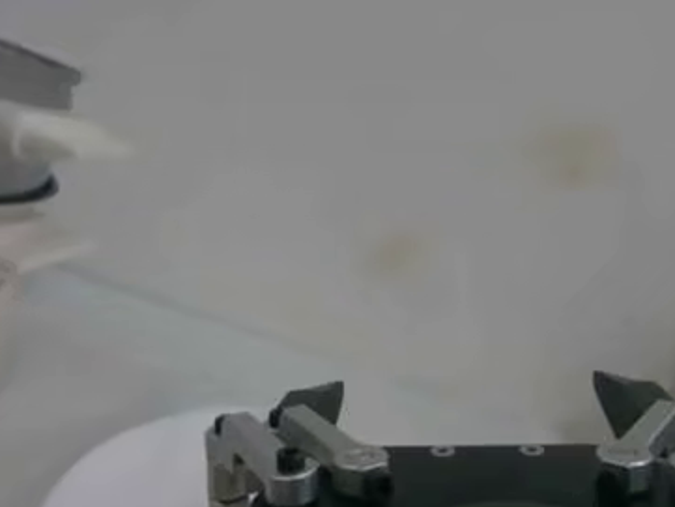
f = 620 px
Distance of the spot at x=199, y=464 from the lens?
a: 41.0 centimeters
b: 175.9 centimeters
c: 84.9 centimeters
d: 364.5 centimeters
Answer: a
How far away does the spot at x=113, y=365 sit from the point where this was shot?
a: 132.3 centimeters
b: 54.1 centimeters
c: 84.6 centimeters
Answer: b
depth from camera for the spot at x=371, y=281
a: 70.2 centimeters
b: 127.2 centimeters
Answer: a
How far back from the lens is the spot at x=397, y=128?
a: 22.5 centimeters
b: 39.1 centimeters
c: 13.0 centimeters
d: 67.8 centimeters
Answer: d
Estimate how far from the lens the spot at x=294, y=257 is.
a: 29.2 centimeters
b: 45.3 centimeters
c: 109.1 centimeters
d: 70.3 centimeters
Answer: d
Under 30 centimeters from the camera, the spot at x=503, y=227?
a: Yes
b: No
Answer: b
Using depth, how far is the spot at x=515, y=27 from the spot at x=503, y=227?
a: 22.2 centimeters
b: 32.9 centimeters
c: 72.1 centimeters
d: 48.7 centimeters
Answer: a
Quick one: depth of the spot at x=515, y=27?
a: 107.9 centimeters
b: 23.8 centimeters
c: 65.2 centimeters
d: 39.4 centimeters
Answer: c
